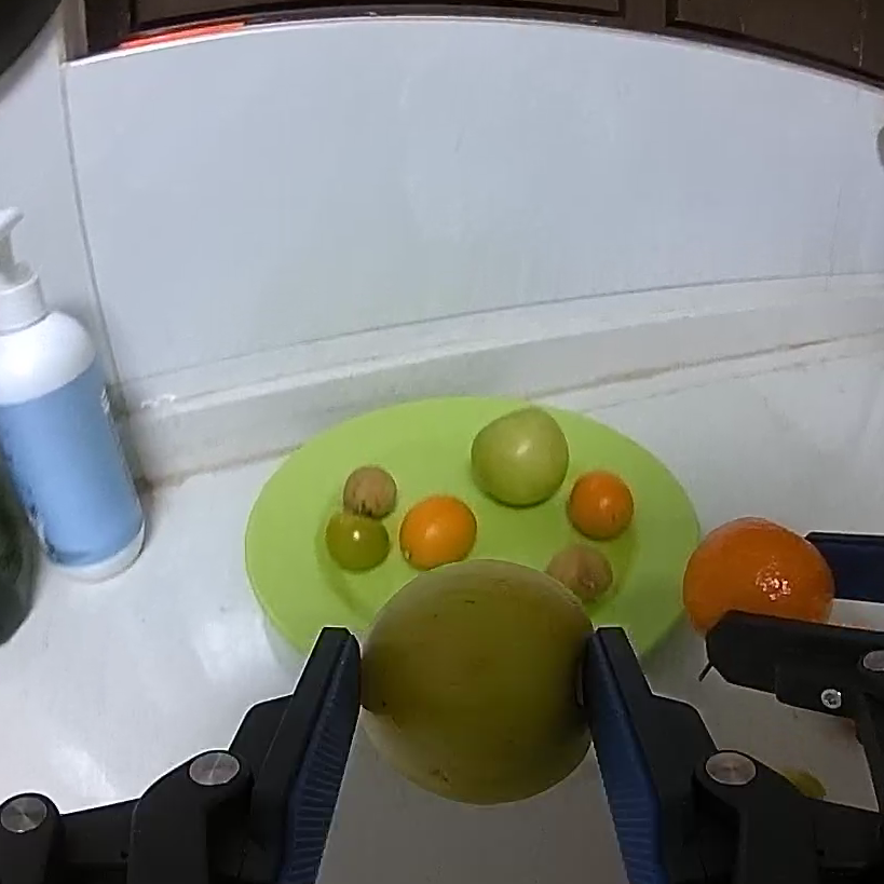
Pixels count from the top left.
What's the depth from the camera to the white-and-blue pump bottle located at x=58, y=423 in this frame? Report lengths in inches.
About 9.7 in.
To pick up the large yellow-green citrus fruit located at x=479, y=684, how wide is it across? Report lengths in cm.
About 3.7 cm.
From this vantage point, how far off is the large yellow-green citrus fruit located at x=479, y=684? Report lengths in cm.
About 10.2 cm.
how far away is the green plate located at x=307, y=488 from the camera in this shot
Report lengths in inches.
About 13.3 in.
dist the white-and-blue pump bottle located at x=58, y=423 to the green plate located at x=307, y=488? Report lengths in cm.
About 13.3 cm.
